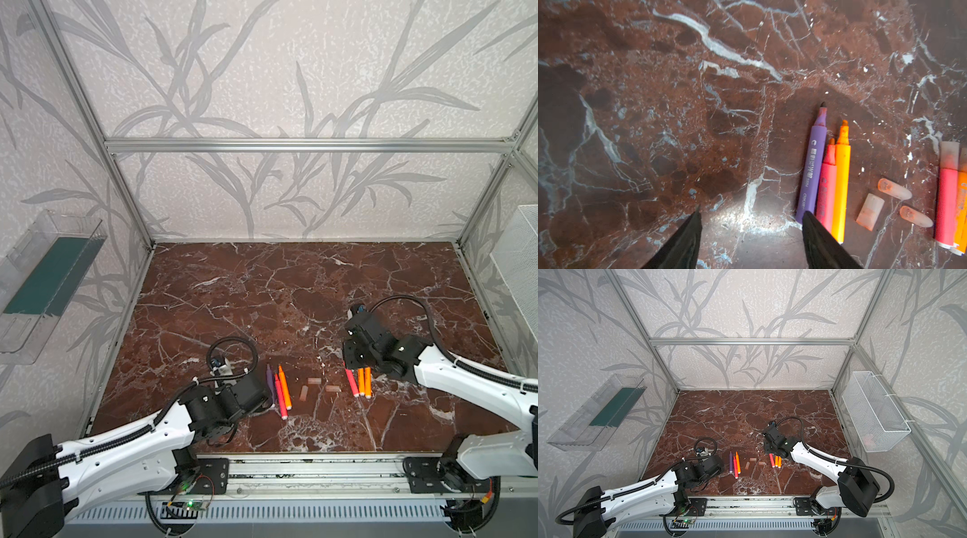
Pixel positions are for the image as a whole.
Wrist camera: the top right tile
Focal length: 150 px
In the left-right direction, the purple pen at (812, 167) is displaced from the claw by 6.3 centimetres right.
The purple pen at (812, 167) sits 15.1 centimetres from the camera.
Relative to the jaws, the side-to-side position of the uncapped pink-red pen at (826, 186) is 7.9 centimetres right.
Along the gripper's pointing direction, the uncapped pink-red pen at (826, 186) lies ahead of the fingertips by 5.4 centimetres.
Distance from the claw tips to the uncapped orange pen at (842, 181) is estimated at 11.6 centimetres.
